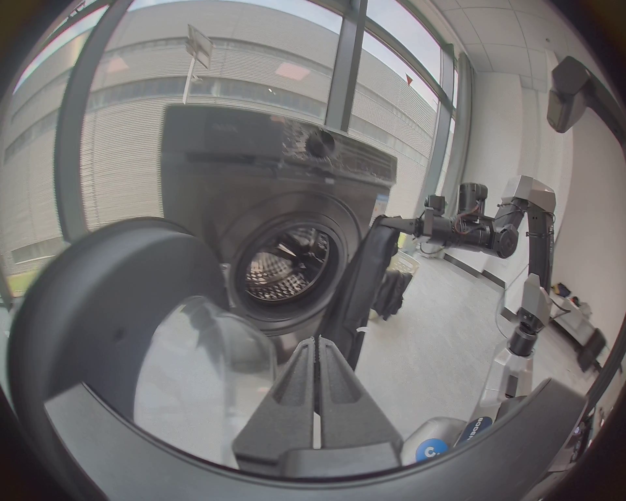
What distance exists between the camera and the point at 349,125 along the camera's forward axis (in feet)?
2.729

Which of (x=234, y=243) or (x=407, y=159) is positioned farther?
(x=407, y=159)

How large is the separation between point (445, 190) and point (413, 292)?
1331 millimetres

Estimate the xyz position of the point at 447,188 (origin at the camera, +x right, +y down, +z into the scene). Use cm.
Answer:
(158.6, -72.9, 158.9)

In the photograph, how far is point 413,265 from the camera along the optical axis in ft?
3.228

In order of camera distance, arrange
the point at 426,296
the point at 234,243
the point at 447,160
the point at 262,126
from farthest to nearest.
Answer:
the point at 447,160 → the point at 426,296 → the point at 234,243 → the point at 262,126

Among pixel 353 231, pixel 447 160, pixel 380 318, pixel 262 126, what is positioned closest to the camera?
pixel 262 126

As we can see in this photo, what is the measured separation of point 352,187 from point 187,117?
37.0 cm

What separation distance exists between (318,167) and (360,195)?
0.152 metres

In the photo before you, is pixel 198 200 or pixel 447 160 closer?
pixel 198 200

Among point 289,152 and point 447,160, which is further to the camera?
point 447,160

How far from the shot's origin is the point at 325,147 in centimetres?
30.6

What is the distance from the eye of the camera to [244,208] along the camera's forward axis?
0.299m

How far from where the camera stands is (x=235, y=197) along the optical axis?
11.04 inches

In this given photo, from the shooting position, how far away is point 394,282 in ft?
2.537

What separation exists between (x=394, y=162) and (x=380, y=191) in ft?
0.348

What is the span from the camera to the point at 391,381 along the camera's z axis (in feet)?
2.014

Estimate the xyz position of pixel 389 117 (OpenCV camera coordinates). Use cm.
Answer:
(60.9, -105.2, 105.1)

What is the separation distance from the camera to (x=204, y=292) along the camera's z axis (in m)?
0.199

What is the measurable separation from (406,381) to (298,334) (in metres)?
0.595

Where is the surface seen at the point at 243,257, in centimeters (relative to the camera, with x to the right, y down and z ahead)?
(-14.7, 1.5, 34.7)

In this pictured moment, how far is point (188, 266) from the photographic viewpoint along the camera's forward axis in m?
0.153

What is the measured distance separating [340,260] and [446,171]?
2.013 m
